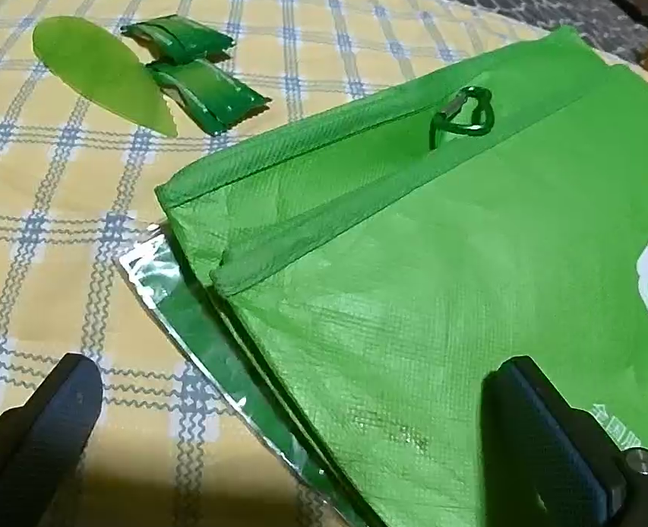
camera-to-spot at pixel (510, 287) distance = 12.3 cm
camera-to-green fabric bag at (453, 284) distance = 11.9 cm
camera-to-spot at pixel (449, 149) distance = 14.9 cm
